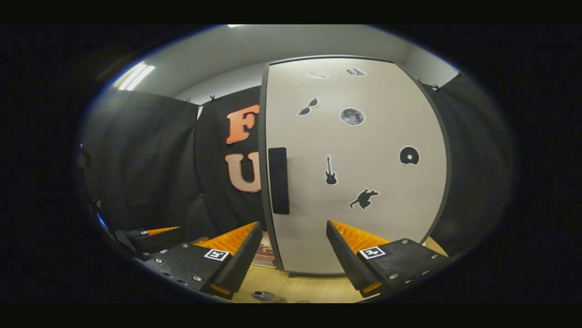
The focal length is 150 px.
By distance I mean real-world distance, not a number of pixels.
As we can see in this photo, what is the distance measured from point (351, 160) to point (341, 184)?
0.175 ft

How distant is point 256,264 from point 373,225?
45.7cm

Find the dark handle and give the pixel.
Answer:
[279,181]

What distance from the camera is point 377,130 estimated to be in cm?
22.2

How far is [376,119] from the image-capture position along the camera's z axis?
8.71 inches

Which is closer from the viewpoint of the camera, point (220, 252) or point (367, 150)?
point (220, 252)

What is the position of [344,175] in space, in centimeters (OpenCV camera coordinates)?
(9.6, 1.5, 24.6)

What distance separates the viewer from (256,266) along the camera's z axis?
413mm

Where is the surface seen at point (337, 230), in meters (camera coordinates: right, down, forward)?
(0.043, 0.067, 0.118)

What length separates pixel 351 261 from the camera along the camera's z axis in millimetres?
68

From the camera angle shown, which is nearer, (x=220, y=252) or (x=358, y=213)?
(x=220, y=252)

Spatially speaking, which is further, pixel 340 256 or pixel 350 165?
pixel 350 165

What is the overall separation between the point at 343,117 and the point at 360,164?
0.104 metres

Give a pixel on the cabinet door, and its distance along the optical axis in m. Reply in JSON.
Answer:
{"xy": [354, 181], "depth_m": 0.240}

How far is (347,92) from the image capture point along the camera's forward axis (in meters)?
0.236

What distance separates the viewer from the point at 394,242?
0.221 feet

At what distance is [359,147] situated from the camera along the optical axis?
0.773ft

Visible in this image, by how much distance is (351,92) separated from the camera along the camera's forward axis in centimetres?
23.4

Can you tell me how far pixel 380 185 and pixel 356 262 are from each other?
20.4 cm
